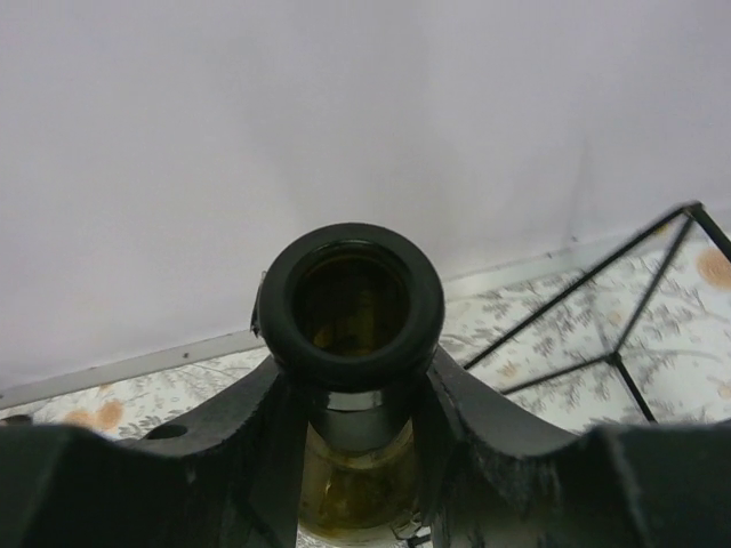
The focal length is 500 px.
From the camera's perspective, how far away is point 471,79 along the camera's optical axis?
25.9 centimetres

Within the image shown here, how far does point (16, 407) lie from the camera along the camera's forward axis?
51.9cm

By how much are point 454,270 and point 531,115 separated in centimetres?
18.2

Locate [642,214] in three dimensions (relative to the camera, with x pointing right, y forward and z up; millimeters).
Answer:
(229, 407, 50)

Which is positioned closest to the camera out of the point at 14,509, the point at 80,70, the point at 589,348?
the point at 14,509

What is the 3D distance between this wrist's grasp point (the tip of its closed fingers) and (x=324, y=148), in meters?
0.168

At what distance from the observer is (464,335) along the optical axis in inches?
16.86

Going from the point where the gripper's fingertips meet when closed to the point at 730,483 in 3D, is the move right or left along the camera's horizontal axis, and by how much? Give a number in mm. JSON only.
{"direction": "right", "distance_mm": 25}

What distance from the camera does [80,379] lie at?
0.514 meters

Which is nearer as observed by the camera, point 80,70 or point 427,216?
point 80,70

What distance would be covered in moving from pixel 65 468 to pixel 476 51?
0.840 ft

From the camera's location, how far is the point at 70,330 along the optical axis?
441 mm

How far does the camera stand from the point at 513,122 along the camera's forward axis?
0.292 m

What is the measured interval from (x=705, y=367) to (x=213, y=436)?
0.409 meters

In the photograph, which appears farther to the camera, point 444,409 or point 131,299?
point 131,299

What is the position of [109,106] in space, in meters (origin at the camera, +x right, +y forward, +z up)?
(-0.126, 0.240, 0.082)

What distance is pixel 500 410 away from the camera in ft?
0.278

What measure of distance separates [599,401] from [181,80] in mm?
357

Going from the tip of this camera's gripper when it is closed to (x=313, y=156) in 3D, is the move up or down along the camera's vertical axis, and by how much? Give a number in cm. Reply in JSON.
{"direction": "up", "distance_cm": 8.9}

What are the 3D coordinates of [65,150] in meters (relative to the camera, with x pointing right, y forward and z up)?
(-0.159, 0.259, 0.066)

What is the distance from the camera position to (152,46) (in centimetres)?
21.6

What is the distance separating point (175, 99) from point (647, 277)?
1.242 ft

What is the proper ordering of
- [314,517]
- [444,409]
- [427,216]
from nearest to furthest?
1. [444,409]
2. [314,517]
3. [427,216]

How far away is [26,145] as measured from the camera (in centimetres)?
25.3

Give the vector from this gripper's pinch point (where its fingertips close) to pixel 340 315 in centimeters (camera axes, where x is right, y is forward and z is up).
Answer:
(-0.4, -4.1, 1.1)

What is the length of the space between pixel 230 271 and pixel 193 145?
140 mm

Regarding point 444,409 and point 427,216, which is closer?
point 444,409
